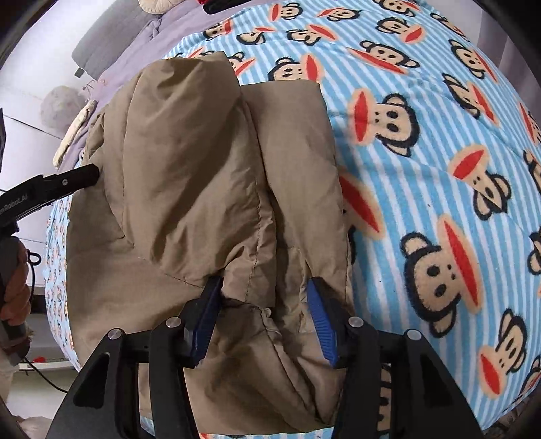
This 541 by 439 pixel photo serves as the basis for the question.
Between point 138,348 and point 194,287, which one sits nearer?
point 138,348

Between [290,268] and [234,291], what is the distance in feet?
0.122

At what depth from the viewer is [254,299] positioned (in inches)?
4.31

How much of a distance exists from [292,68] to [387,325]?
0.303 meters

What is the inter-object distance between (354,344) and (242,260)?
71 mm

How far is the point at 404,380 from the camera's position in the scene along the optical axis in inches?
1.77

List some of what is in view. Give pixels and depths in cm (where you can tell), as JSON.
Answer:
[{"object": "monkey blanket", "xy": [422, 168], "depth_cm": 13.7}, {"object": "jacket", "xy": [189, 176]}]

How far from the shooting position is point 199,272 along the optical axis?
0.119m

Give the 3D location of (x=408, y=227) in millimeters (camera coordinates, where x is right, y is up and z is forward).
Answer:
(115, 2, 138)

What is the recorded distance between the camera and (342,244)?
4.31 inches

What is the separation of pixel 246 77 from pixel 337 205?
0.252 meters

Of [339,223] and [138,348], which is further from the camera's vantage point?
[339,223]

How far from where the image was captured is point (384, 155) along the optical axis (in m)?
0.154

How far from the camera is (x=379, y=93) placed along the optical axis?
0.163 meters

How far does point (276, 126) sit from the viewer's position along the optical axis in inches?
4.62

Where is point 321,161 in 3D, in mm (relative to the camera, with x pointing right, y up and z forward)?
(32, 39, 110)

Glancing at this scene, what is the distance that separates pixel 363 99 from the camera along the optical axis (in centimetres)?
16.9

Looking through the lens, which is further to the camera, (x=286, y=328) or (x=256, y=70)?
(x=256, y=70)
